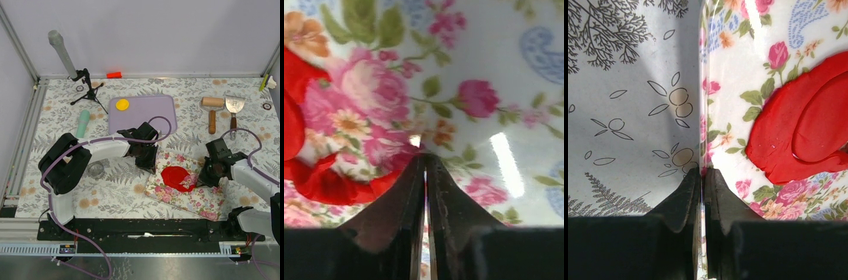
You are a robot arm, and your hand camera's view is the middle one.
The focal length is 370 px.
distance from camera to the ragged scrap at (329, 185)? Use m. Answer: I'd say 0.182 m.
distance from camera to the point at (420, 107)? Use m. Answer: I'd say 0.133 m.
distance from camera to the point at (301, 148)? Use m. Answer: I'd say 0.171 m.
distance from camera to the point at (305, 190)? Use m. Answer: I'd say 0.187 m.
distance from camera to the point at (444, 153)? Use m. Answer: I'd say 0.147 m.
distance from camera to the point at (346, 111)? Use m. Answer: I'd say 0.148 m.
